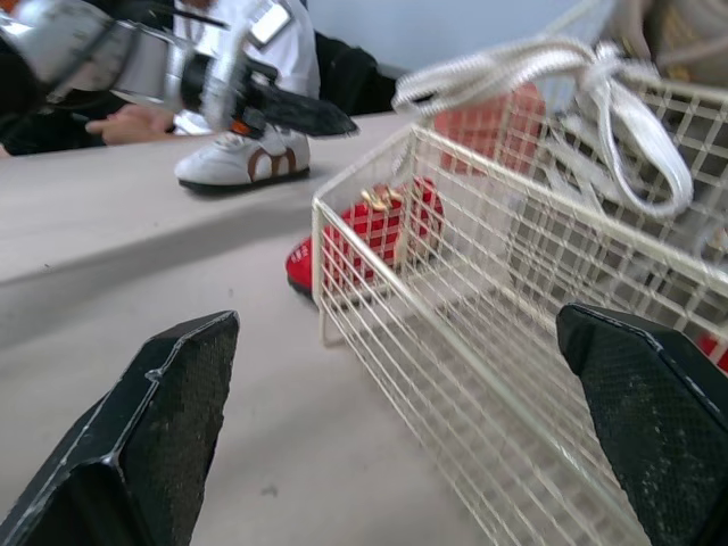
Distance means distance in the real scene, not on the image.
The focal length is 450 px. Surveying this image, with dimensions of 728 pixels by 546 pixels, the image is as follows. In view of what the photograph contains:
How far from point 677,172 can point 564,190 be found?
8.5 centimetres

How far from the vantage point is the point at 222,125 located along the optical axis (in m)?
0.351

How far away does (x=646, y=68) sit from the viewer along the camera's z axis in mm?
194

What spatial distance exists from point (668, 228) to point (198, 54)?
0.341 m

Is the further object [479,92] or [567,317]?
[479,92]

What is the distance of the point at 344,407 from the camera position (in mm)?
260

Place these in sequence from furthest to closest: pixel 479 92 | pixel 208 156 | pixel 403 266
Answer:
pixel 208 156
pixel 403 266
pixel 479 92

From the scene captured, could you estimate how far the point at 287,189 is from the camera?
1.636 feet

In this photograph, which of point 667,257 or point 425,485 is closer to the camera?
point 667,257

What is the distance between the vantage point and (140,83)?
0.340 metres

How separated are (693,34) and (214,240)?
1.167 feet

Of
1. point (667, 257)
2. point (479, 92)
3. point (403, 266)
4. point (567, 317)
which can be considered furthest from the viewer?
point (403, 266)

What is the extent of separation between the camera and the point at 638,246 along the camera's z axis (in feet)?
0.501

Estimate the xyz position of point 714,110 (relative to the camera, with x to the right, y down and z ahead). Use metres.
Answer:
(0.149, -0.071, 0.185)

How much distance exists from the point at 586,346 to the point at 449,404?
181 mm

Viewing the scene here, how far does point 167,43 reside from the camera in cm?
33.9

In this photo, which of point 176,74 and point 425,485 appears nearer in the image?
point 425,485

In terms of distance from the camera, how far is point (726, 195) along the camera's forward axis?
0.181m

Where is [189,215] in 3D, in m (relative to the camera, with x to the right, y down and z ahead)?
(-0.171, -0.061, 0.438)

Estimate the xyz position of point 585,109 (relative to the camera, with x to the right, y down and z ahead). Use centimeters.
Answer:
(11.2, -8.5, 22.2)

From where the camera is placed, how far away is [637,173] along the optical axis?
20.4cm

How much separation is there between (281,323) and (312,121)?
16.3 centimetres

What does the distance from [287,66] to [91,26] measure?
57.4 centimetres
